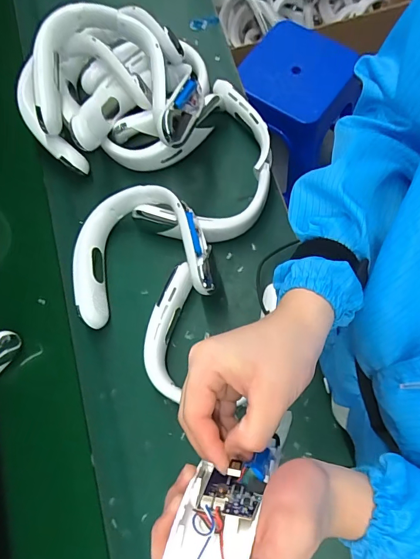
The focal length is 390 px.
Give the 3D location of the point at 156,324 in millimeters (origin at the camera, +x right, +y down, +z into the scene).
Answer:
(-75, 67, 568)

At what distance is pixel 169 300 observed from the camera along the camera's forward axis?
58.3cm

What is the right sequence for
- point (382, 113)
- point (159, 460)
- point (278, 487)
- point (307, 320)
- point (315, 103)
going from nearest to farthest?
point (278, 487)
point (307, 320)
point (382, 113)
point (159, 460)
point (315, 103)

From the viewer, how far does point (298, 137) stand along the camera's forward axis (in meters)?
1.173

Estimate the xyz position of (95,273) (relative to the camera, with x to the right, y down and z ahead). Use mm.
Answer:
(-172, -4, 632)

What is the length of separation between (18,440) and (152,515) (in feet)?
0.856

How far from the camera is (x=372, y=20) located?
5.004 feet

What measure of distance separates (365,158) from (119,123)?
529 millimetres

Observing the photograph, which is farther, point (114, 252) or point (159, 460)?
point (114, 252)

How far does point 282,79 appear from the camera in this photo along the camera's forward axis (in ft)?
3.848

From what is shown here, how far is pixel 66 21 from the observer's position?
69.1cm

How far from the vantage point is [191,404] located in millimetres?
229

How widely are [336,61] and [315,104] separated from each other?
161 millimetres

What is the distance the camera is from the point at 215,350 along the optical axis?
0.236 metres

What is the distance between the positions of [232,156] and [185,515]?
0.651 metres

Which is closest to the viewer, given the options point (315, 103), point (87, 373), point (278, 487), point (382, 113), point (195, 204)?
point (278, 487)

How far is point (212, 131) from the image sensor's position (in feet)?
2.484

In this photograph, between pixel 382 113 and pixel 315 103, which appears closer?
pixel 382 113

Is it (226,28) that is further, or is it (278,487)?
(226,28)

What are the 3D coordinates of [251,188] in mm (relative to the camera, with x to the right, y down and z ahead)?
(74, -153, 693)

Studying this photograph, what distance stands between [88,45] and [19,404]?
60.4cm

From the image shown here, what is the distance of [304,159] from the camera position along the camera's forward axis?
126.1cm

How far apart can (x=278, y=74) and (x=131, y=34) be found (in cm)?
59.2
